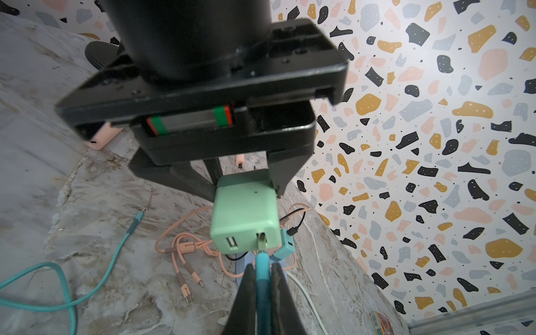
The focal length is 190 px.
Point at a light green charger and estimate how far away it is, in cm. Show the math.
Position in the image: (244, 213)
Edge pixels: (212, 216), (276, 207)
Span in pixels = √((276 − 212)² + (216 − 207)²) = 65 px
True span ≈ 3.8 cm
Distance = focal length × true span ÷ span in pixels = 190 × 3.8 ÷ 65 = 11.1 cm
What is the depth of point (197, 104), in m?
0.063
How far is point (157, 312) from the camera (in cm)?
22.3
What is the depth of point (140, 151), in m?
0.087
